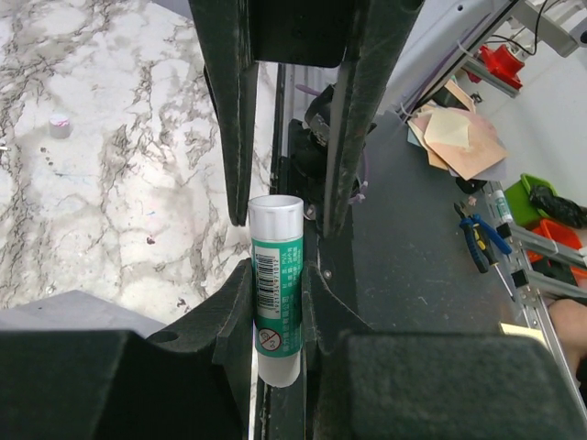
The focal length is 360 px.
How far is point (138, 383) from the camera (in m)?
0.031
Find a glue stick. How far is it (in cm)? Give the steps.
Pixel: (276, 215)
Opposite edges: (254, 291), (300, 291)
Span in pixels = 300 - 254 = 46 px
Actual span ≈ 1.4 cm
Depth = focal length · actual span / span in pixels = 360 · 1.4 / 46 = 11.0 cm
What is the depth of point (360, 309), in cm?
49.4
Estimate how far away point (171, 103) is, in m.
0.522
